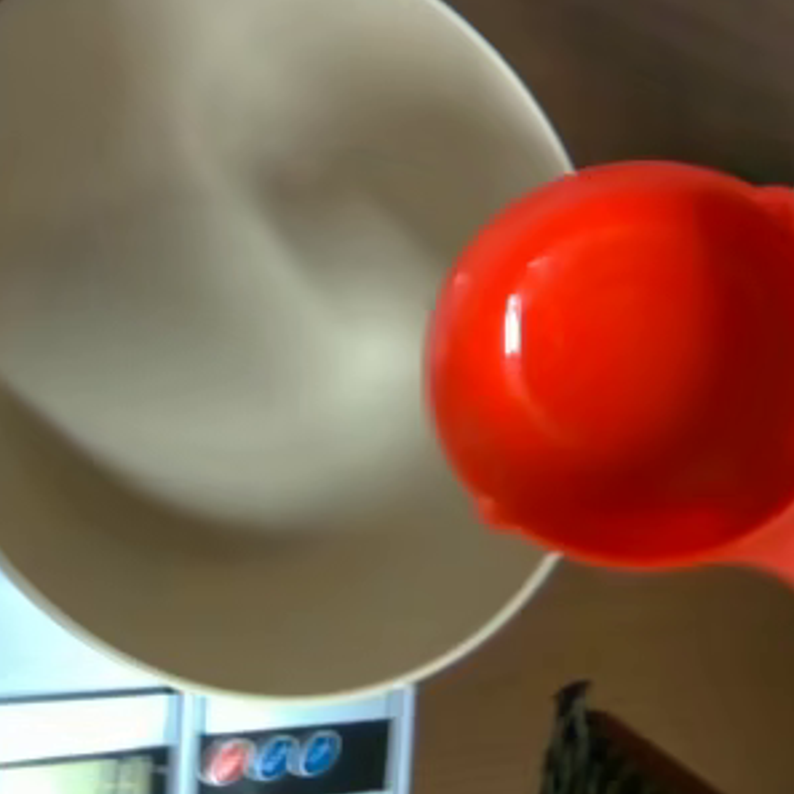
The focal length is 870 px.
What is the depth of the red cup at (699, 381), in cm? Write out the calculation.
True size ≈ 6.0 cm
Opposite edges: (647, 567), (755, 189)
Size in pixels = √((755 - 647)² + (567 - 189)²) = 393 px
Distance = focal length · true size / size in pixels = 870 · 6.0 / 393 = 13.3 cm
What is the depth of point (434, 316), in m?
0.144
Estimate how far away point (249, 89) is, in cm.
22.2
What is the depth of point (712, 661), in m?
0.366
